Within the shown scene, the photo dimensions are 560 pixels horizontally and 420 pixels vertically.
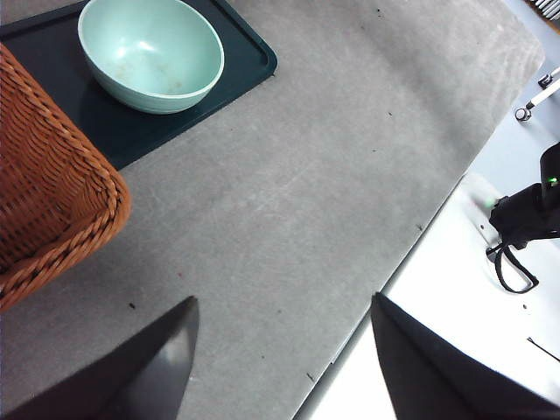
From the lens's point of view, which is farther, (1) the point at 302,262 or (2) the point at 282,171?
(2) the point at 282,171

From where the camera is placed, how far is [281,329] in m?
0.348

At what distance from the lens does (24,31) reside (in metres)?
0.361

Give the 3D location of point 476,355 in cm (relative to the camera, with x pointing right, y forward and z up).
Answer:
(20.0, 42.0, -15.3)

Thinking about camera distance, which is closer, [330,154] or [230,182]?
[230,182]

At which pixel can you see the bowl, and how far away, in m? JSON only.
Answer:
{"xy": [150, 52], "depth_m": 0.400}

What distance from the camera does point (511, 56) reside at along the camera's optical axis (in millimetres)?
737

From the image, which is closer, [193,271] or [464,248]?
[193,271]

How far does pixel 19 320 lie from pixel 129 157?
0.152 meters

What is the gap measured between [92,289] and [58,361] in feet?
0.175

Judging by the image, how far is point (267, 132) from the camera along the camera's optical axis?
43.2 centimetres

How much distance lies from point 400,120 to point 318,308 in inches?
11.56

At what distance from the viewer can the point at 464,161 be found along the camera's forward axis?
552mm

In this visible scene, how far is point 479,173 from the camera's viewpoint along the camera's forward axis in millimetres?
554

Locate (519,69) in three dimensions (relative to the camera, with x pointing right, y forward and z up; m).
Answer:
(0.425, 0.729, 0.258)

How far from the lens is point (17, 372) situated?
0.863 feet

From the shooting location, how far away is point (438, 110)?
576 millimetres

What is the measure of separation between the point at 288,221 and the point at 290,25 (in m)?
0.280
